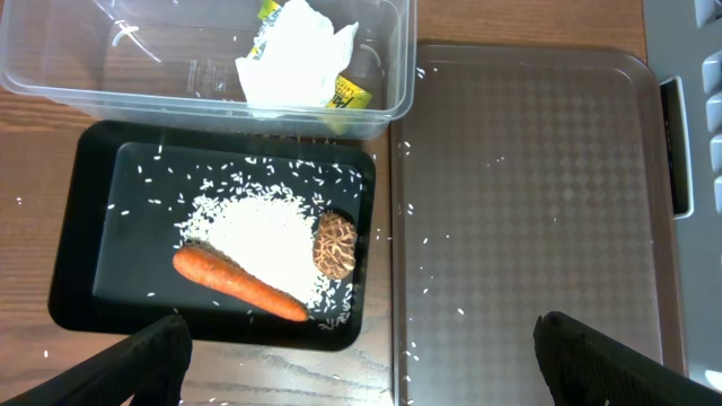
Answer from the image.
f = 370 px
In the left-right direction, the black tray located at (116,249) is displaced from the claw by 241 mm left.
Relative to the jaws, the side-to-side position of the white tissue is 71 mm left.
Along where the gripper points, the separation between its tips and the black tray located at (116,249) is 227 mm.
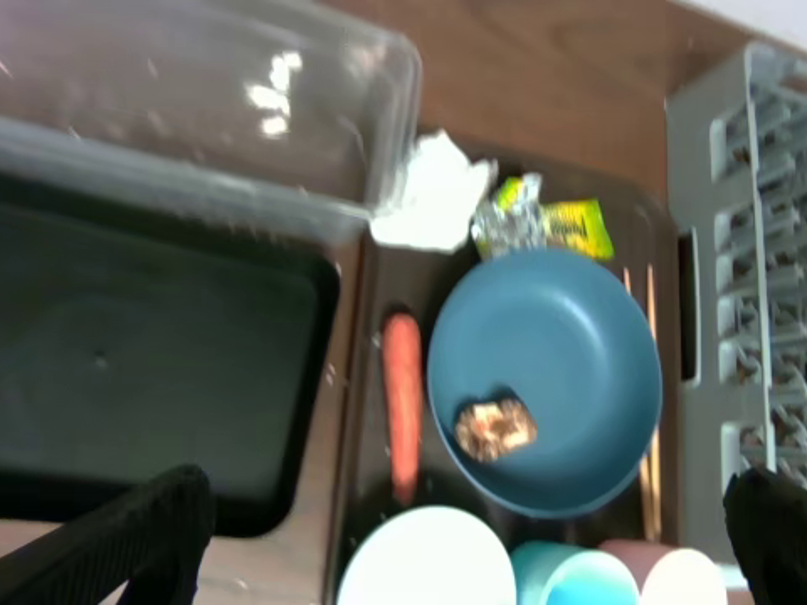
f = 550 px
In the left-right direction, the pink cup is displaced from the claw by 143 mm right.
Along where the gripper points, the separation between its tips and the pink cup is 187 mm.
